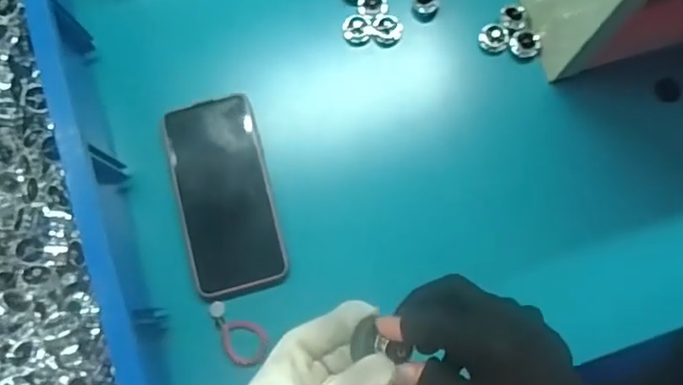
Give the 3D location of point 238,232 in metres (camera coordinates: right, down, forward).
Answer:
(-0.089, 0.034, 0.522)

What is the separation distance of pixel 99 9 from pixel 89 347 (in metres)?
0.344

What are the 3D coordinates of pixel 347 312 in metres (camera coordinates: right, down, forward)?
(0.004, 0.076, 0.384)

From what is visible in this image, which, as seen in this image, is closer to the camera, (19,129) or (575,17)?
(19,129)

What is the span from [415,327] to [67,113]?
293 mm

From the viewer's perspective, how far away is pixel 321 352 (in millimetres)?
375

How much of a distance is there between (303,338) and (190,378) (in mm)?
191

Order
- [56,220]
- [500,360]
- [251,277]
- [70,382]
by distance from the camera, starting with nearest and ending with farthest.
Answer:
[500,360] < [70,382] < [56,220] < [251,277]

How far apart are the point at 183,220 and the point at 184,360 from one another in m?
0.119

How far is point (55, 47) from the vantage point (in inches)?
17.99

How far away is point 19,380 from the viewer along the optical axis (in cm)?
42.1

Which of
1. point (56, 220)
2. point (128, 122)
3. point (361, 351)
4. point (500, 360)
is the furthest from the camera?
point (128, 122)

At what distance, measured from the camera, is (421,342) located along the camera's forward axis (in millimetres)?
341

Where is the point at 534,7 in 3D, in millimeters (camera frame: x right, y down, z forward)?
(183, -176, 554)

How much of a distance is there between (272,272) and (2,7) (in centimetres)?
29.8

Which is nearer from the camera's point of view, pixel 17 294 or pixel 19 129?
pixel 17 294

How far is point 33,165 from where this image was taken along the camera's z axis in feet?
1.589

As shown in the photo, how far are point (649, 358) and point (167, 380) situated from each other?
875 mm

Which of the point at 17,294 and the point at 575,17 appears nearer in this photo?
the point at 17,294

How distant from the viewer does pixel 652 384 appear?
1.029 metres

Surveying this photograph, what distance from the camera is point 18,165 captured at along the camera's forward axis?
494 mm

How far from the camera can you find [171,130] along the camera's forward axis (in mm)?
538

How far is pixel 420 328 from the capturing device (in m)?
0.341
